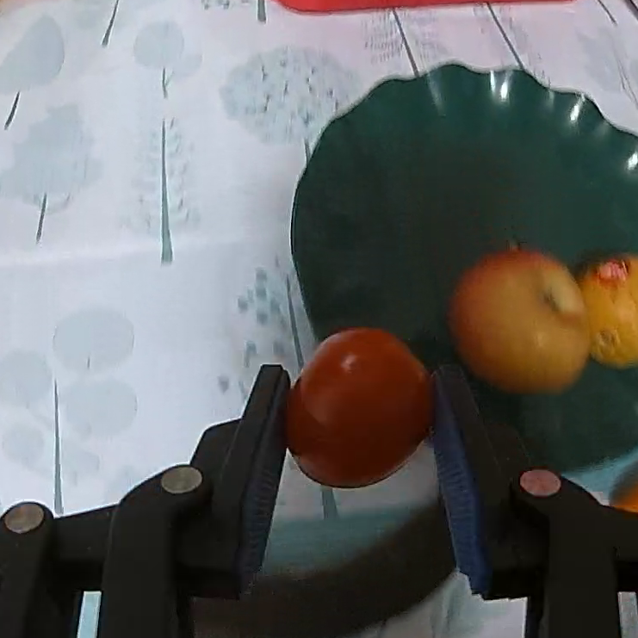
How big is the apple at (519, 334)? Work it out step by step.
True size ≈ 6.1 cm
Edge pixels: (515, 248), (523, 393)
Size in the image = √((523 - 515)² + (393 - 248)²) = 145 px
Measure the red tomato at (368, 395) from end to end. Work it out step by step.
True size ≈ 3.5 cm
Edge pixels: (305, 472), (408, 348)
Size in the image = √((408 - 305)² + (472 - 348)²) = 161 px
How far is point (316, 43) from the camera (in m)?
0.346
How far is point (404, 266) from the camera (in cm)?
26.8
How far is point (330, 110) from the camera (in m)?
0.317
